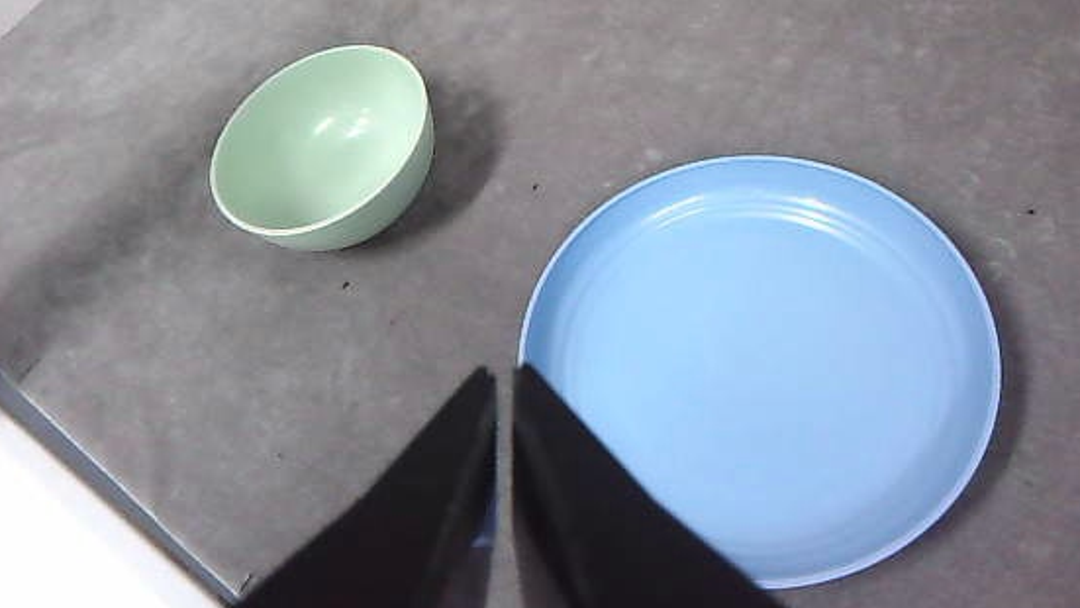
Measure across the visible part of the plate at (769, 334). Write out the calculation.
Physical size ≈ 19.4 cm
Opposite edges: (626, 193), (943, 510)
Size in the image = √((943 − 626)² + (510 − 193)²) = 448 px
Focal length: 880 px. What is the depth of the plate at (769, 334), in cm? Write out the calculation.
Depth = focal length × physical size / size in the image = 880 × 19.4 / 448 = 38.1 cm
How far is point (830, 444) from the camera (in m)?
0.37
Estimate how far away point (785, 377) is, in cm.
39.2
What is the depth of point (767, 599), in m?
0.07
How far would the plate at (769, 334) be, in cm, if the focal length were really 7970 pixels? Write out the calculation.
Depth = focal length × physical size / size in the image = 7970 × 19.4 / 448 = 345.1 cm
